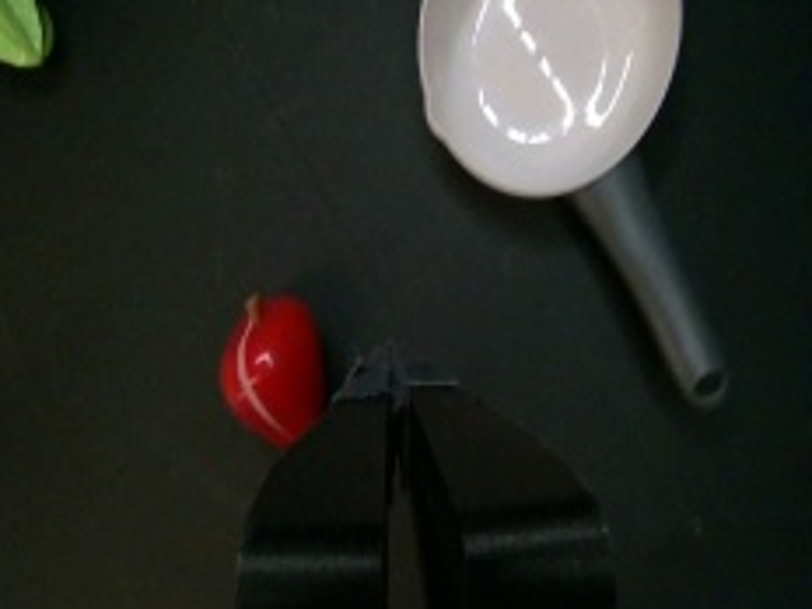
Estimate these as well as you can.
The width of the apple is 0.051m.
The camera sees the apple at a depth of 0.270m.
